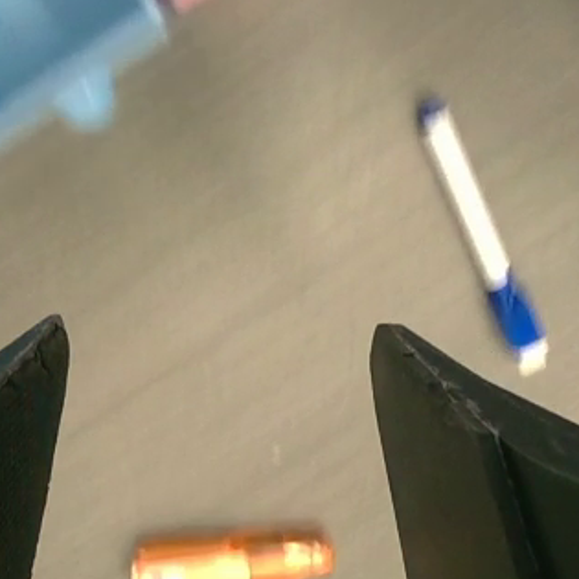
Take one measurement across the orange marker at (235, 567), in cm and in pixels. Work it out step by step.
Physical span ~ 8.4 cm
Endpoints: (134, 578), (333, 558)
Apparent span = sqrt((333 - 134)**2 + (578 - 558)**2) = 200 px
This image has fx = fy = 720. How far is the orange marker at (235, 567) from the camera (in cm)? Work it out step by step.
Depth = focal length * physical span / apparent span = 720 * 8.4 / 200 = 30.2 cm
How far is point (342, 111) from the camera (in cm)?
25.5
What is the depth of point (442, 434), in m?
0.10
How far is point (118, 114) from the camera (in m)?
0.25
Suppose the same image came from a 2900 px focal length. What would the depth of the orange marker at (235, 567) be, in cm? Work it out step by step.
Depth = focal length * physical span / apparent span = 2900 * 8.4 / 200 = 121.8 cm
